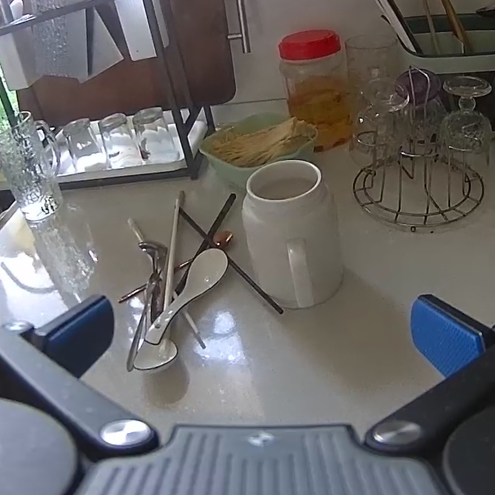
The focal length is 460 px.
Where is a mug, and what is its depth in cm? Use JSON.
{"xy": [288, 212], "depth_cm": 39.6}
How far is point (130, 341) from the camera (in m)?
0.446
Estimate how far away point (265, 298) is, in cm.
45.7
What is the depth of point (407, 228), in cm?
52.4
